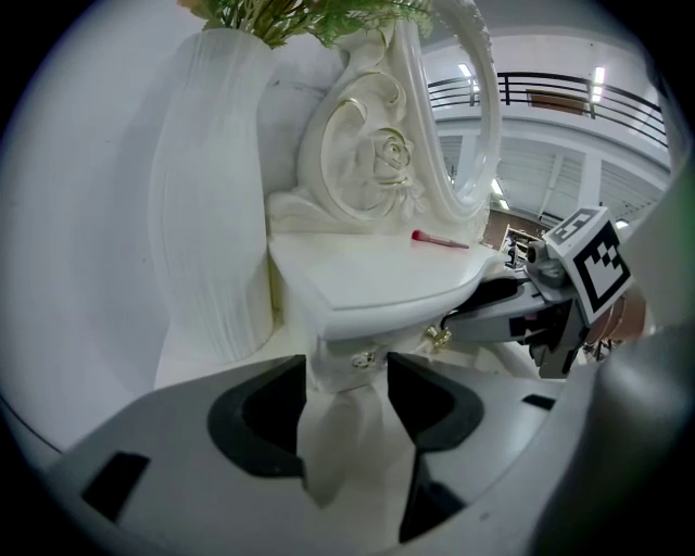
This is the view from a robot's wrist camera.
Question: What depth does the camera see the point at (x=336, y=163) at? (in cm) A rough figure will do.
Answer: 14cm

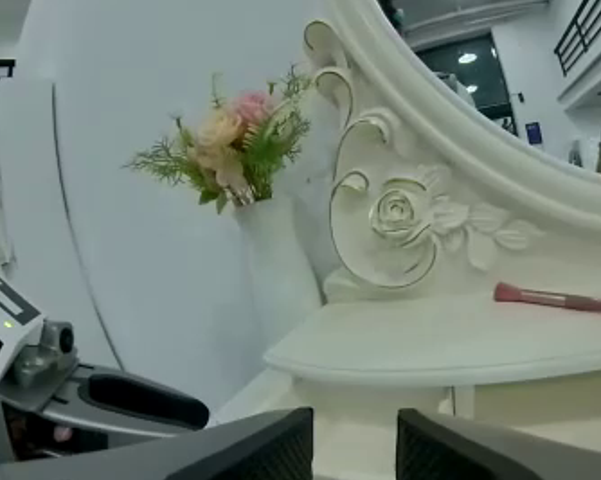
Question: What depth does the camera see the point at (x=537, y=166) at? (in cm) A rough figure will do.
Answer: 17cm

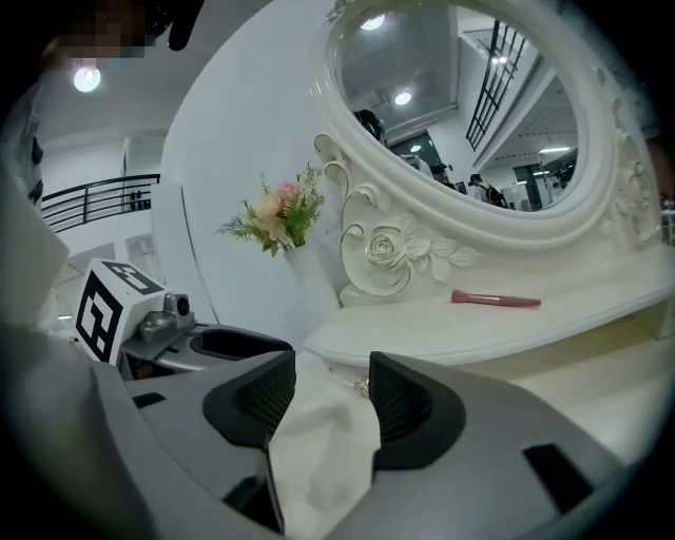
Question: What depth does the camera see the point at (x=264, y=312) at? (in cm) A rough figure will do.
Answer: 55cm

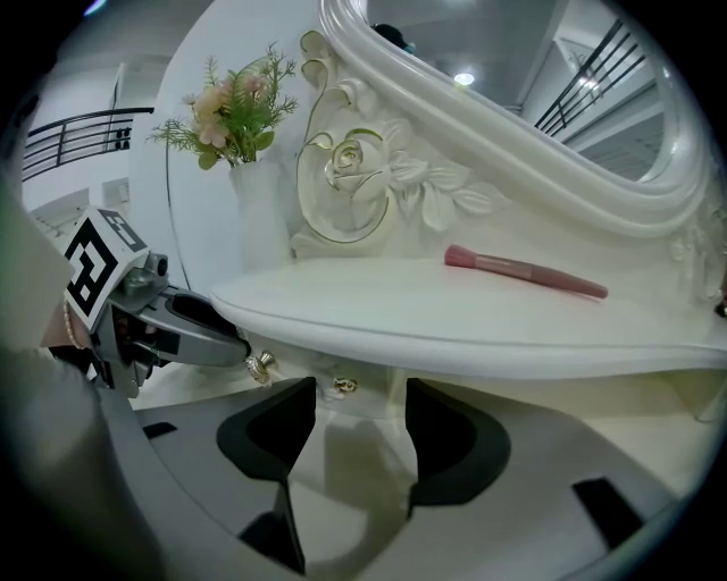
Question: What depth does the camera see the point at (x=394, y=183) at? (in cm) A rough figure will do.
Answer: 14cm

